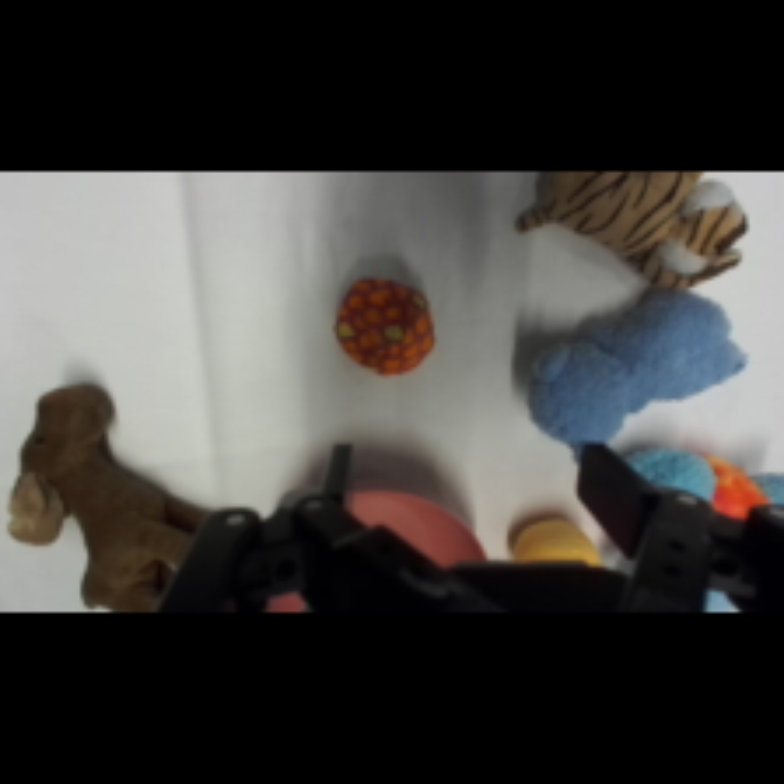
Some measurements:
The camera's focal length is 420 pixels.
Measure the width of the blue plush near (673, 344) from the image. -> Approximately 6.2 cm.
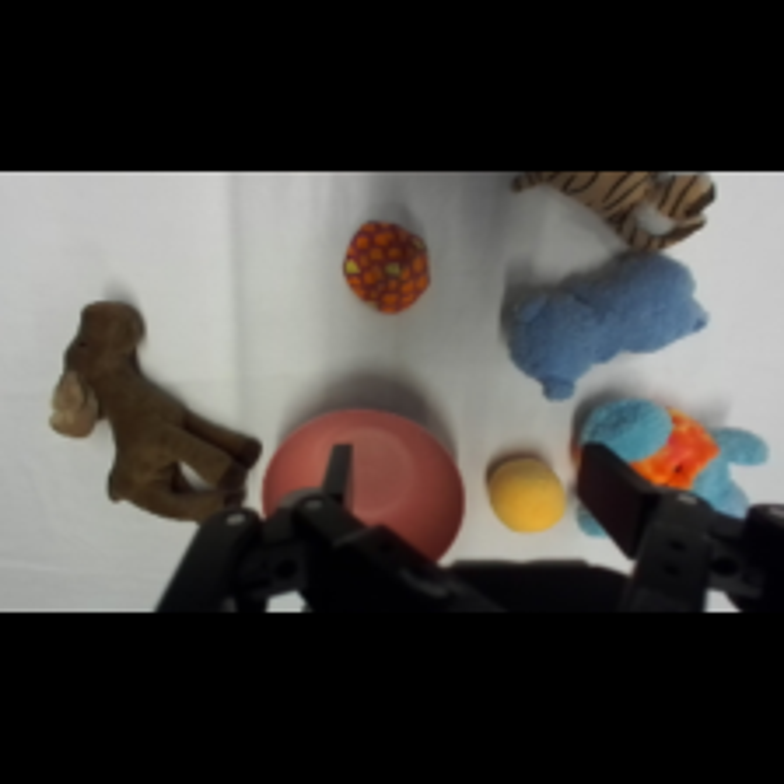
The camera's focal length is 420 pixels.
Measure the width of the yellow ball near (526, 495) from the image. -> Approximately 6.3 cm.
